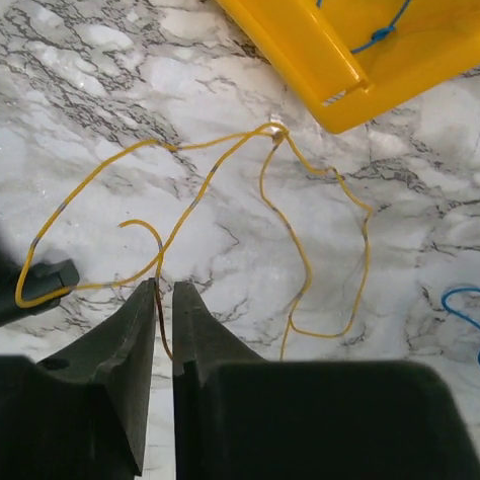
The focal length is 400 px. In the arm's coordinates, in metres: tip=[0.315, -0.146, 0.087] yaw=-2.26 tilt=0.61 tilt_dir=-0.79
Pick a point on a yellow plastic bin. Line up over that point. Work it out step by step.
Yellow plastic bin: pixel (447, 33)
Where the gripper would land: (164, 241)
Gap right in the image: about 0.101 m
Gap up in the image: about 0.092 m
Image right, in the arm's axes = (cos(yaw), sin(yaw)) = (cos(-2.26), sin(-2.26)) = (-0.636, -0.772)
Image up, in the arm's axes = (-sin(yaw), cos(yaw)) = (0.772, -0.636)
Move = gap right * image right + gap up * image up = 0.101 * (-0.636, -0.772) + 0.092 * (0.772, -0.636) = (0.007, -0.136) m
Target = tip + move = (0.315, -0.146) + (0.007, -0.136) = (0.322, -0.282) m
Distance to move = sqrt(0.007^2 + (-0.136)^2) = 0.136 m
Lined up before moving (within 0.02 m)? 0.136 >= 0.02, so no
